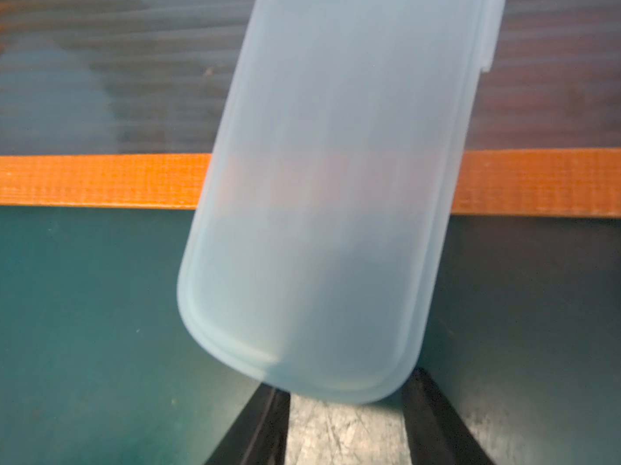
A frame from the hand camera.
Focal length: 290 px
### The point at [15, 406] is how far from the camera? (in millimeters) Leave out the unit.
157

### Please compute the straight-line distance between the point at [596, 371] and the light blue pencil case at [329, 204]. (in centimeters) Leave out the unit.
11.2

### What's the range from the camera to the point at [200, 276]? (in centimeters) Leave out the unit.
10.0

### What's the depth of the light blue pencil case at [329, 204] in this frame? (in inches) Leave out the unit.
3.6

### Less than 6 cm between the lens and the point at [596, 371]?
nope

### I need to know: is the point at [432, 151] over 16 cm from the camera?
nope

